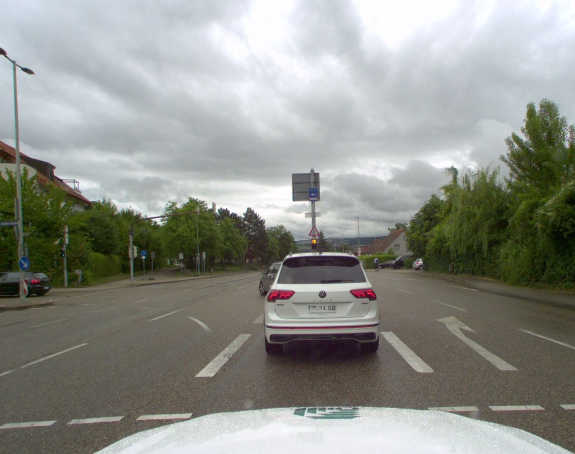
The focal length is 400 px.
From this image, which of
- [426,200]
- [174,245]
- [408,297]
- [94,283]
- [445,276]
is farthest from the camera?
[174,245]

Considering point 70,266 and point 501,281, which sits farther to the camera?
point 70,266

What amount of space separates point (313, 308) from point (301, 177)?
24.4 meters

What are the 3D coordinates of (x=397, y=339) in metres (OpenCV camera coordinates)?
(2.10, 2.09, 7.24)

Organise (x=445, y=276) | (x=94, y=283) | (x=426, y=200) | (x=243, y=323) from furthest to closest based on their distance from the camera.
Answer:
(x=426, y=200), (x=94, y=283), (x=445, y=276), (x=243, y=323)

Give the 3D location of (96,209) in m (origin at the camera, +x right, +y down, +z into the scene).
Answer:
(-22.77, -1.96, 50.73)

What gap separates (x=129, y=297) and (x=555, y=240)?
19572mm

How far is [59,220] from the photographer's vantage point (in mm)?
29768

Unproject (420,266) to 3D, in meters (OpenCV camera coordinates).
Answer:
(16.33, 4.76, 47.19)

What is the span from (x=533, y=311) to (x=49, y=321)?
1413cm

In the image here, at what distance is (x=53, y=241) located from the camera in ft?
102

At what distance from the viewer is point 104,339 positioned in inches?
341

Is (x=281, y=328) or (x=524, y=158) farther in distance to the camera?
(x=524, y=158)

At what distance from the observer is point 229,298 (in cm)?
1687

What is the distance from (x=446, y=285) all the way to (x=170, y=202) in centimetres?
4246

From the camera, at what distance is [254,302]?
14.9 meters

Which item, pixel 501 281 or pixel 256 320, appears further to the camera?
pixel 501 281

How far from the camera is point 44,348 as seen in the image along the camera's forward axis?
7970 mm

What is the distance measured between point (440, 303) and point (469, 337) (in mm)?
5836

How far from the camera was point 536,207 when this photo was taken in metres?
16.0

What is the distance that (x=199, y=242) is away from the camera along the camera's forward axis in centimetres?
5335

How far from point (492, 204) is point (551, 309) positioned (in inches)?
570

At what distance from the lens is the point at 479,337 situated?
7054 mm
